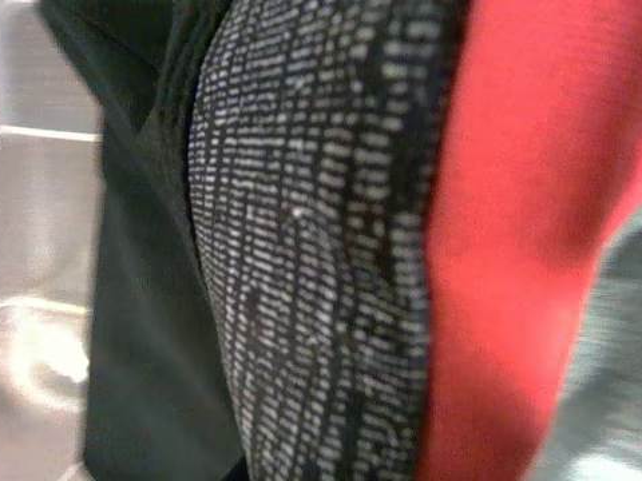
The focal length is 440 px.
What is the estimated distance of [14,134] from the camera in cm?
25.6

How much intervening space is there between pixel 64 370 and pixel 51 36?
20.4 cm

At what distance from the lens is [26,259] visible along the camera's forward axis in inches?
10.69

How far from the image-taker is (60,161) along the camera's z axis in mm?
250

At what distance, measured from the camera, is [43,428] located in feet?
0.971

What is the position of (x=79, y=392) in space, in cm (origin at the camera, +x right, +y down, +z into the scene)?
(-15.9, 10.0, 28.3)

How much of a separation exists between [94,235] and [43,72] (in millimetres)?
96

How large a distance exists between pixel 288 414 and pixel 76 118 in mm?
235

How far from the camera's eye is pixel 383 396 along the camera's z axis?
67 mm

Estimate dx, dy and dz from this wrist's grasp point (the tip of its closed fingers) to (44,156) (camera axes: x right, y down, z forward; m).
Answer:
(-0.163, -0.084, 0.159)

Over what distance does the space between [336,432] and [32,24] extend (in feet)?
0.923

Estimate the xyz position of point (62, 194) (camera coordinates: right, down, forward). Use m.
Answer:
(-0.153, -0.027, 0.255)

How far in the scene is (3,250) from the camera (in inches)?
10.81

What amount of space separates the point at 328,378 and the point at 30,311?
282 millimetres

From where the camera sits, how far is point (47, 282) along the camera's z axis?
27.1 centimetres

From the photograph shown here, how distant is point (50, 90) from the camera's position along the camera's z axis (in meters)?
0.244

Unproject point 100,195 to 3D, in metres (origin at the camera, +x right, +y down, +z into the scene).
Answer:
(-0.125, -0.026, 0.245)

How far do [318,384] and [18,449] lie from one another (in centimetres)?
34.1

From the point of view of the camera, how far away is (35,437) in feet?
0.982
